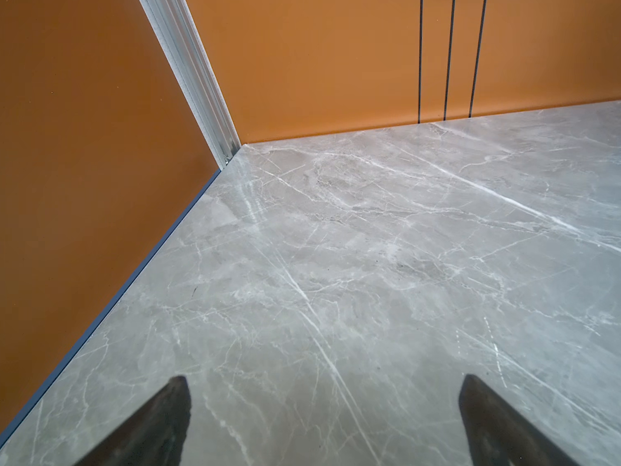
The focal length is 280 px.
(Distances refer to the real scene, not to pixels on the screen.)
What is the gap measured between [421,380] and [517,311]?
0.08 metres

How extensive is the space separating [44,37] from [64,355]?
29.1cm

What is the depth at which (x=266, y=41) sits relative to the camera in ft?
1.34

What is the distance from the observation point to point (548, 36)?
329 millimetres

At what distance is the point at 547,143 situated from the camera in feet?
0.94

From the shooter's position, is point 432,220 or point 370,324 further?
point 432,220

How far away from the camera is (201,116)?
475 millimetres

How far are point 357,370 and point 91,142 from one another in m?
0.35

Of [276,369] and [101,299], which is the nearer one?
[276,369]

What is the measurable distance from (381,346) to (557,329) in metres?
0.10

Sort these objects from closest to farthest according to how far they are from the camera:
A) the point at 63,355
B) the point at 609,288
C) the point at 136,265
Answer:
the point at 609,288
the point at 63,355
the point at 136,265

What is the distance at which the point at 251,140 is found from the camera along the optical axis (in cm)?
52.3

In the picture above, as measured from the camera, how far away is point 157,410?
0.08m

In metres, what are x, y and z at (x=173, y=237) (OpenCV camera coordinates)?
(-0.156, 0.004, 0.328)

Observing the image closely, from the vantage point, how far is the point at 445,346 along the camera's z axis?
16.8cm

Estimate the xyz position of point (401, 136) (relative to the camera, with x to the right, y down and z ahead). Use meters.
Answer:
(0.125, -0.124, 0.373)

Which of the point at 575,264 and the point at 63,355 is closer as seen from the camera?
the point at 575,264

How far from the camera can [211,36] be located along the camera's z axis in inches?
16.71

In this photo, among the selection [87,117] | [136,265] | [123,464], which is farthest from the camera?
[136,265]

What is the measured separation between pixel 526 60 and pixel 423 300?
363mm

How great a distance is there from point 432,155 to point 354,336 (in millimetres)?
234

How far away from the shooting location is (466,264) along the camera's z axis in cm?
20.5

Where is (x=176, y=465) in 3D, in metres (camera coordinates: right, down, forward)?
(-0.041, 0.067, 0.087)
